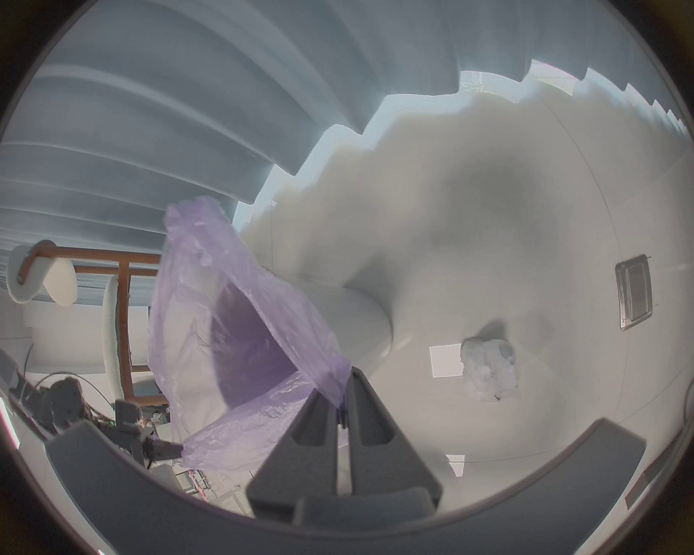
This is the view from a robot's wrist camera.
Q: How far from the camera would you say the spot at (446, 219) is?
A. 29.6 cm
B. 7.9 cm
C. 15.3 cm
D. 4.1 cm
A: A.
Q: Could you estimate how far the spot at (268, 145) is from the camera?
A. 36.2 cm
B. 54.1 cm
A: A.
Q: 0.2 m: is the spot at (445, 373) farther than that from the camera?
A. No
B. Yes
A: B.
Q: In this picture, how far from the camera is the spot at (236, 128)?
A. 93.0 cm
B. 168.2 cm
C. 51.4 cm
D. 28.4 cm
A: D.
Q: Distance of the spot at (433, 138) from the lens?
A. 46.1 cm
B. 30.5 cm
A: B.
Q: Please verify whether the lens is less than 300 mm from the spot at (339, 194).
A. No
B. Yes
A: A.
